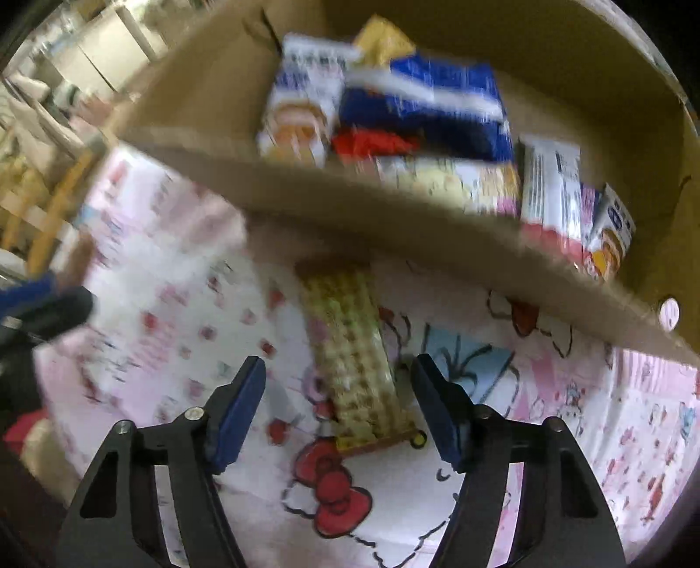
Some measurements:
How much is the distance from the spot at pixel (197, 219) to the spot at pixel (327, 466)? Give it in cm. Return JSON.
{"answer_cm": 15.9}

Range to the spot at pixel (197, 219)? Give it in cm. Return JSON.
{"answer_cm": 14.9}

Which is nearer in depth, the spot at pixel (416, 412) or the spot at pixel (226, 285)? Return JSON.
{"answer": "spot at pixel (416, 412)"}

